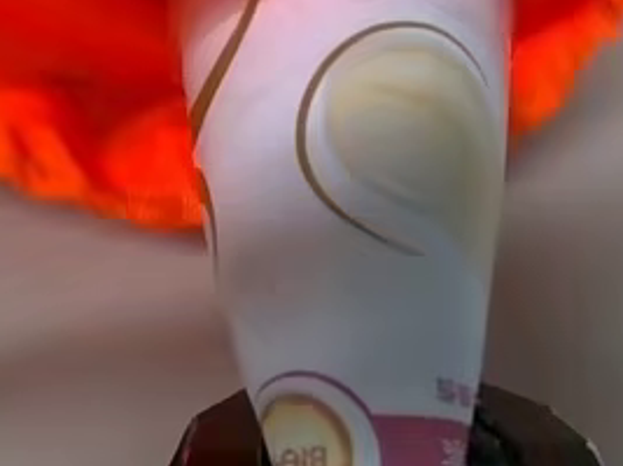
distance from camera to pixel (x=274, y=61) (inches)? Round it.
3 inches.
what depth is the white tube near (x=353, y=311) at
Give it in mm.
72 millimeters.
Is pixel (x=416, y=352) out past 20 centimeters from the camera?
No.
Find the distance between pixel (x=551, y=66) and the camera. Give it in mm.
116 millimeters.
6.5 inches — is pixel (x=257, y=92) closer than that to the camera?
Yes.
